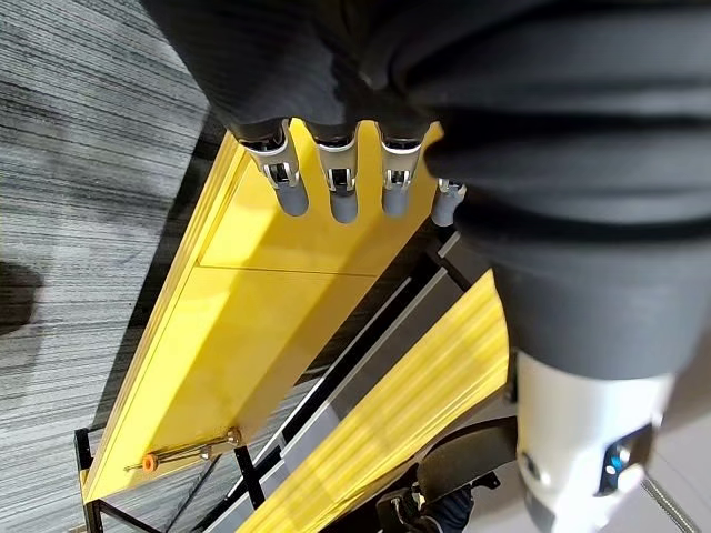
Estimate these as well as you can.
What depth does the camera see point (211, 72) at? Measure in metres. About 0.071m.
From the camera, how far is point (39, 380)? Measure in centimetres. Looks like 72.2cm.
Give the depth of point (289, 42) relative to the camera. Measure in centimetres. Approximately 6.4cm.
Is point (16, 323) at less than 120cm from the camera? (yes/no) Yes
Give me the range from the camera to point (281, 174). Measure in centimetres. I'd say 14.2cm.
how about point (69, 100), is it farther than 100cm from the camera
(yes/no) No
